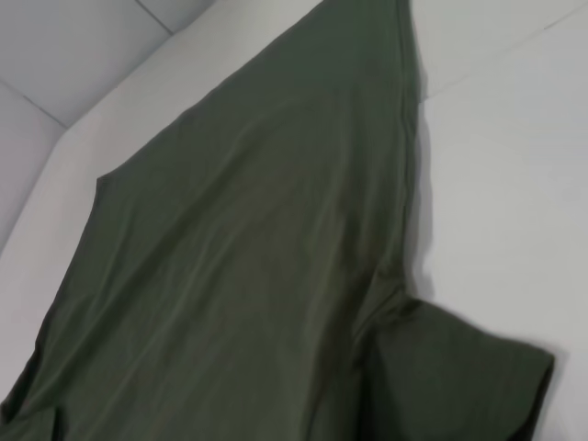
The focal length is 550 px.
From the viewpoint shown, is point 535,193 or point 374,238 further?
point 374,238

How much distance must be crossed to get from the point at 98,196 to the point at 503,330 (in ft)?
2.222

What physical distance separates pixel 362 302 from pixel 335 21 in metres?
0.369

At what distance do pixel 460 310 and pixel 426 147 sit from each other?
13.3 cm

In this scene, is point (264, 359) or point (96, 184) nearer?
point (264, 359)

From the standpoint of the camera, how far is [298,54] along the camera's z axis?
0.614 m

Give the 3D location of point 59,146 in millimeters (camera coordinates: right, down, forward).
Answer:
(-516, -164, 1209)

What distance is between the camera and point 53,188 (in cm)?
103.5

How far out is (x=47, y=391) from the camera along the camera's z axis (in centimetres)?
54.4

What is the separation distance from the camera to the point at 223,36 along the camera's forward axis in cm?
84.6

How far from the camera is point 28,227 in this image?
1.004 metres

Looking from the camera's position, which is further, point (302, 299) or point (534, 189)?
point (302, 299)

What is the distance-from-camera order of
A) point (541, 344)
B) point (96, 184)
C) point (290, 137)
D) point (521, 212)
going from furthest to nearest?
point (96, 184), point (290, 137), point (521, 212), point (541, 344)

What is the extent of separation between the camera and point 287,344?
354mm

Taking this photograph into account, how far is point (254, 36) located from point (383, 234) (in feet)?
1.607

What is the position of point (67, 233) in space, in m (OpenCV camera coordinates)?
(-0.341, 0.016, 0.826)

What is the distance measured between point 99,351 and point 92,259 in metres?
0.188

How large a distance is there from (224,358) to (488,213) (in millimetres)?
203

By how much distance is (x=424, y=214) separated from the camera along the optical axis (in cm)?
34.6

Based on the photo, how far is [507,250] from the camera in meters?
0.292

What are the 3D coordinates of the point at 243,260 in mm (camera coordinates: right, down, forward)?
(-45, 31, 453)

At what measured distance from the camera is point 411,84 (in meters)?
0.433

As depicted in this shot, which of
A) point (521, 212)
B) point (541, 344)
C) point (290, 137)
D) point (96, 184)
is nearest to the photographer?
point (541, 344)
